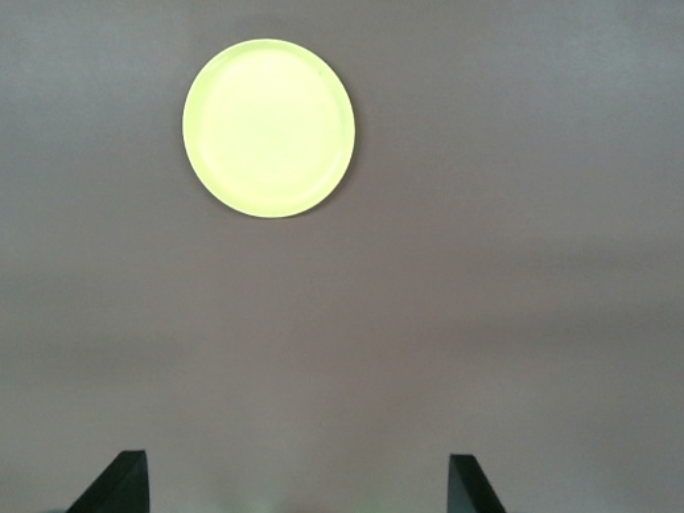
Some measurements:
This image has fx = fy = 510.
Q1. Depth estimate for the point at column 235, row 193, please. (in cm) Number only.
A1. 58.3

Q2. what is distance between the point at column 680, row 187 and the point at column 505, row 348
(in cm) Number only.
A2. 27.0

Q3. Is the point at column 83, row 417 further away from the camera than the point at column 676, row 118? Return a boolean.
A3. true

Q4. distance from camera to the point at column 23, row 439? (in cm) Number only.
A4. 66.5

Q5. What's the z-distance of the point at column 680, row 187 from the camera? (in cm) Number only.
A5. 58.4

